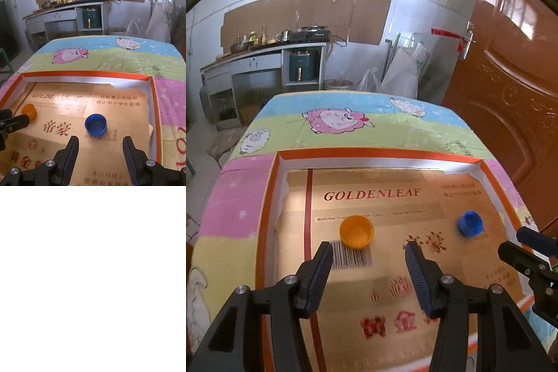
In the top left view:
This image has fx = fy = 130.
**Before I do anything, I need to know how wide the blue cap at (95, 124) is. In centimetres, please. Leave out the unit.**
3

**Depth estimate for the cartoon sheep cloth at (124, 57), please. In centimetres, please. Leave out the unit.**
32

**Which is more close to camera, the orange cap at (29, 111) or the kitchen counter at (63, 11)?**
orange cap

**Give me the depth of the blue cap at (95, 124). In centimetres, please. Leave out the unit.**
18

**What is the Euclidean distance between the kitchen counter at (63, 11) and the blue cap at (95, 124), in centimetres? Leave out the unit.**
160

